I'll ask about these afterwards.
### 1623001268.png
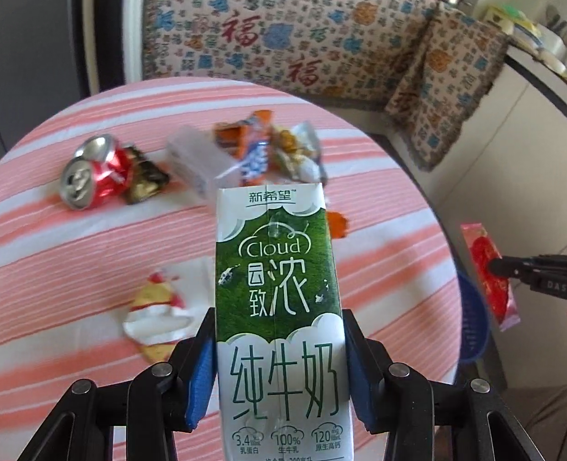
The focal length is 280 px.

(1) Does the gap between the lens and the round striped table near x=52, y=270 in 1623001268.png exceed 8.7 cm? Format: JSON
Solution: {"value": true}
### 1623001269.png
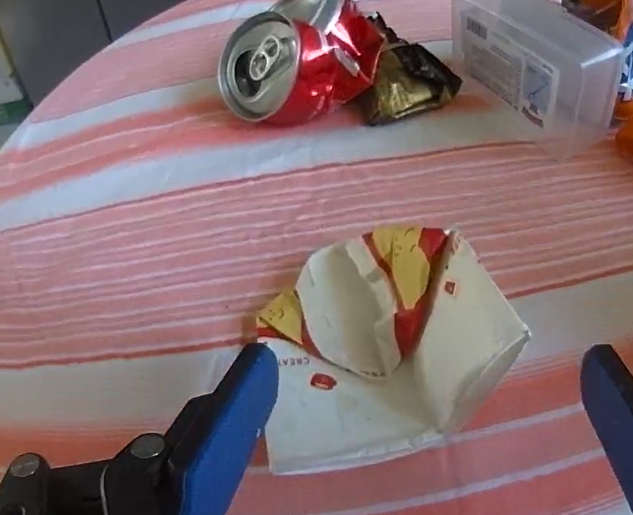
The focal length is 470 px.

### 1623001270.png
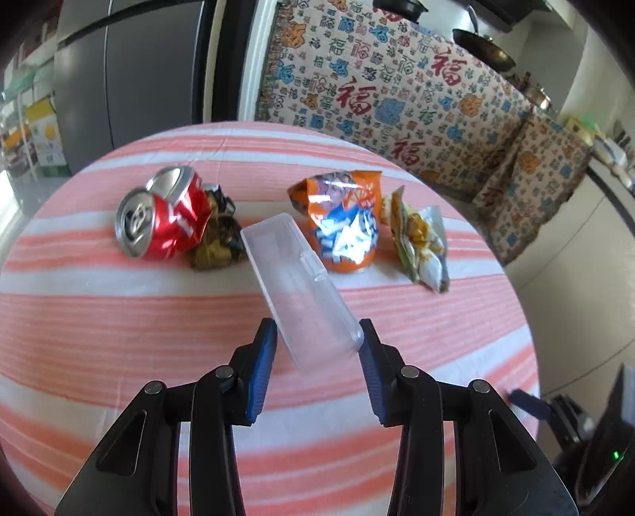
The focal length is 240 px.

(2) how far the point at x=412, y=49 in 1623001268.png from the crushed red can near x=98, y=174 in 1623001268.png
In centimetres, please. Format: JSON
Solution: {"value_cm": 111.9}
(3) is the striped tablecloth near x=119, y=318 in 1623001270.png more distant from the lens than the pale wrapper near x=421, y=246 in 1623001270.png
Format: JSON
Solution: {"value": false}
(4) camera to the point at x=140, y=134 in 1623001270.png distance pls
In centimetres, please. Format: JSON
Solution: {"value_cm": 67.9}
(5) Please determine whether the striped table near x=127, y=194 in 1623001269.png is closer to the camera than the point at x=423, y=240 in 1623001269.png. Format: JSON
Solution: {"value": false}
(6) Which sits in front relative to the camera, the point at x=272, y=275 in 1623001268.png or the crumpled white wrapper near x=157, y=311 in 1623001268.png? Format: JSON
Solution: {"value": "point at x=272, y=275 in 1623001268.png"}
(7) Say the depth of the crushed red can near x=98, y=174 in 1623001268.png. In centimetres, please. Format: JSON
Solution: {"value_cm": 22.5}
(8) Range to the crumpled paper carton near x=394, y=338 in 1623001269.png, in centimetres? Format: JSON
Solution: {"value_cm": 14.4}
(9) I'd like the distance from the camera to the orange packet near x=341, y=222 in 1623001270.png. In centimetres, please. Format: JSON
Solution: {"value_cm": 17.5}
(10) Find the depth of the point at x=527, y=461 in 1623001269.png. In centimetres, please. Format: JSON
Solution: {"value_cm": 12.1}
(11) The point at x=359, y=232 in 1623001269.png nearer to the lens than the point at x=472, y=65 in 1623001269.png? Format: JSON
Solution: {"value": true}
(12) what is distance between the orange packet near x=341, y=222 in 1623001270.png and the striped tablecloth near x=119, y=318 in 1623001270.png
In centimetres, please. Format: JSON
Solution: {"value_cm": 17.9}
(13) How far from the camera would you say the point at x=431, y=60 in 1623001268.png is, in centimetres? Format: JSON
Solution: {"value_cm": 78.6}
